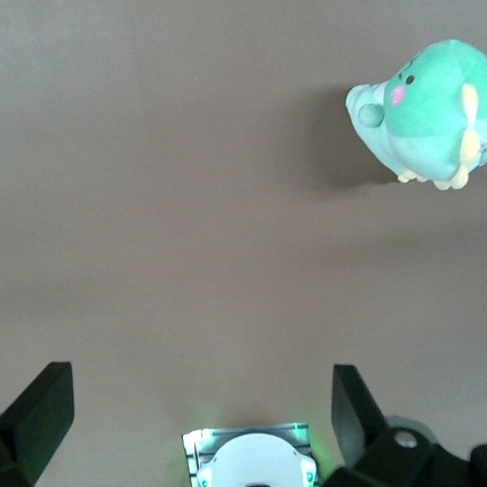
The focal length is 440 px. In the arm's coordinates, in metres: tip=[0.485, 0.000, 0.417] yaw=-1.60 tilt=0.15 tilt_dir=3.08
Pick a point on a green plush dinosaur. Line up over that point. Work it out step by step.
Green plush dinosaur: pixel (433, 110)
Spot straight below the gripper: (226, 175)
Offset right in the image ≈ 0.190 m
Offset up in the image ≈ 0.087 m
Image right, in the arm's axes = (cos(yaw), sin(yaw)) = (cos(-1.60), sin(-1.60)) = (-0.029, -1.000)
Image up, in the arm's axes = (-sin(yaw), cos(yaw)) = (1.000, -0.029)
Move = offset right × image right + offset up × image up = 0.190 × (-0.029, -1.000) + 0.087 × (1.000, -0.029) = (0.081, -0.193) m
Goal = tip + move = (0.485, 0.000) + (0.081, -0.193) = (0.566, -0.193) m
Length of the move = √(0.081² + (-0.193)²) = 0.209 m
Lined up before moving (within 0.02 m)? 0.209 ≥ 0.02, so no
